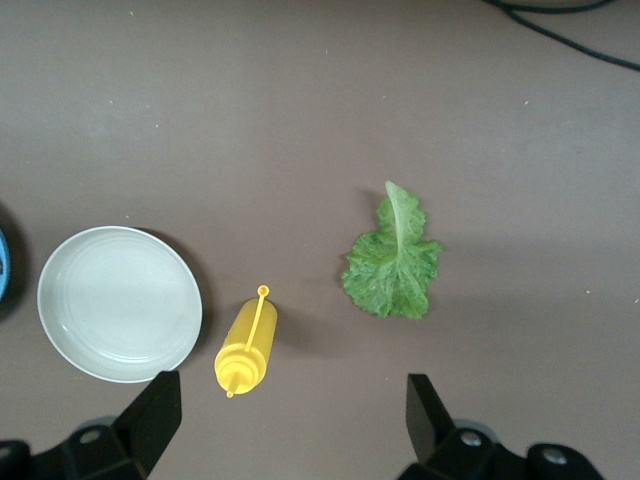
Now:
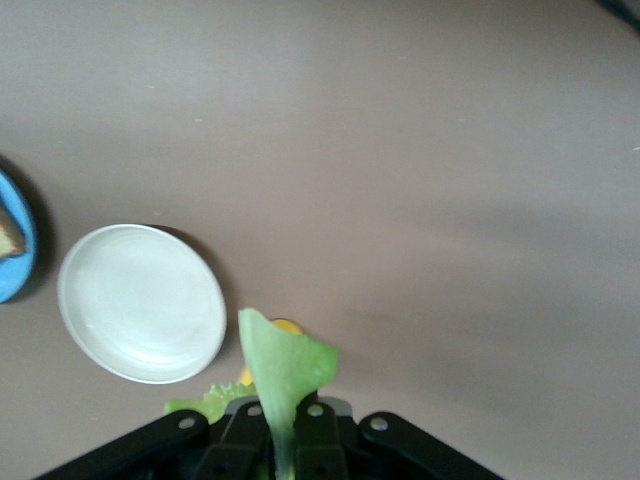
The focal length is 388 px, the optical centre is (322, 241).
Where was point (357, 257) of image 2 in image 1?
[314, 229]
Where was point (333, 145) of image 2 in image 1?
[279, 132]
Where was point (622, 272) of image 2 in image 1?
[536, 208]
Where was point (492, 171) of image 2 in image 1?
[415, 137]
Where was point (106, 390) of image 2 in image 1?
[91, 402]
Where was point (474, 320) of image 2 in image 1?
[424, 270]
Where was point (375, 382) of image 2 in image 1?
[348, 344]
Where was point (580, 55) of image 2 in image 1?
[465, 36]
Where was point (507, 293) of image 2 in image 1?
[447, 241]
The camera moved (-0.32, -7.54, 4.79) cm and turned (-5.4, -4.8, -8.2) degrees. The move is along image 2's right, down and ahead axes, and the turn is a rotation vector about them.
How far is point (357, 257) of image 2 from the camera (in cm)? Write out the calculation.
Same point in image 1: (314, 229)
Lens distortion: small
Without the rotation = (314, 229) rotated by (5.4, 4.8, 8.2) degrees = (351, 194)
Parallax in y = 194 - 257 = -63 px
Pixels from centre = 194 - 241 = -47 px
Depth = (focal length * move down - pixels from centre * move ahead) / parallax = (388 * (-7.54) - (-47) * 4.79) / (-63) = (-2925.52 - (-225.13)) / (-63) = -2700.39 / (-63) = 42.9 cm
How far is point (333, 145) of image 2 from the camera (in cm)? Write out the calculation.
Same point in image 1: (279, 132)
Lens distortion: small
Without the rotation = (279, 132) rotated by (5.4, 4.8, 8.2) degrees = (330, 89)
Parallax in y = 89 - 145 = -56 px
Pixels from centre = 89 - 241 = -152 px
Depth = (focal length * move down - pixels from centre * move ahead) / parallax = (388 * (-7.54) - (-152) * 4.79) / (-56) = (-2925.52 - (-728.08)) / (-56) = -2197.44 / (-56) = 39.2 cm
